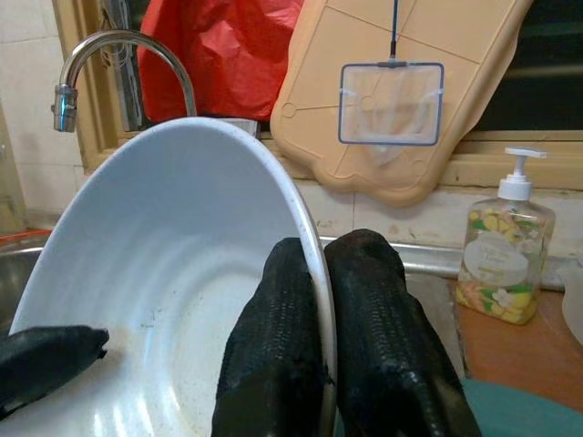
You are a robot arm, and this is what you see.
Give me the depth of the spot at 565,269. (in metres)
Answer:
0.46 m
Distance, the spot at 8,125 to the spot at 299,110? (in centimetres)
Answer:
64 cm
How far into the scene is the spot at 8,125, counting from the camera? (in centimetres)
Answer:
76 cm
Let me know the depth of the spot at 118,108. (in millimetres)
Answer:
733 mm
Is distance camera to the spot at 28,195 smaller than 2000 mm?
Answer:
yes
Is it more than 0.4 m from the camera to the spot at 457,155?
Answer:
yes
